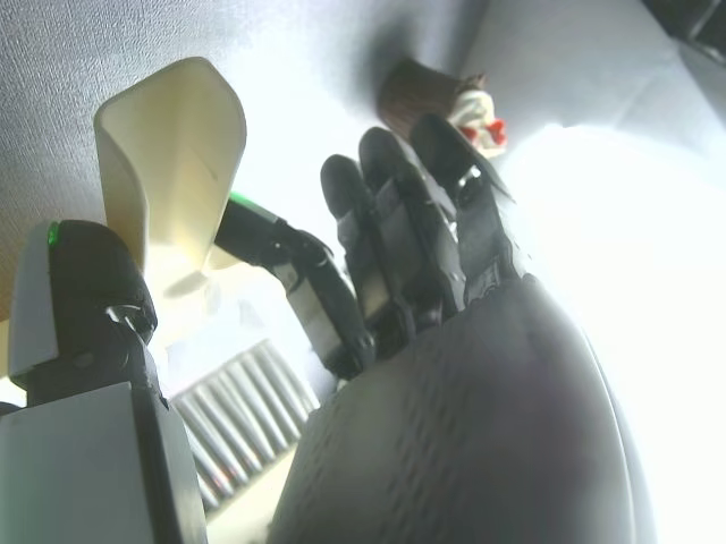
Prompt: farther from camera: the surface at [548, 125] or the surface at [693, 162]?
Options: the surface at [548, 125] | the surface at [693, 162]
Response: the surface at [548, 125]

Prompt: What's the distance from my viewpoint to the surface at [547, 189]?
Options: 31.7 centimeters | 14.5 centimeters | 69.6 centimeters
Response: 31.7 centimeters

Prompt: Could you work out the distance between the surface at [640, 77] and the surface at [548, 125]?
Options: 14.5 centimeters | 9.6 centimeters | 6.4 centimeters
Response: 6.4 centimeters

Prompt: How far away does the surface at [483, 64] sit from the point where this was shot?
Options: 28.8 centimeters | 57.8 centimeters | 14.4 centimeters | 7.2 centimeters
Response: 28.8 centimeters

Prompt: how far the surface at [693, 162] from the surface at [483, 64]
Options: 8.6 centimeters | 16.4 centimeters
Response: 16.4 centimeters

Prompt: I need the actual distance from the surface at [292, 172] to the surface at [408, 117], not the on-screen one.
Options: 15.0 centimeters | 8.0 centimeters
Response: 8.0 centimeters

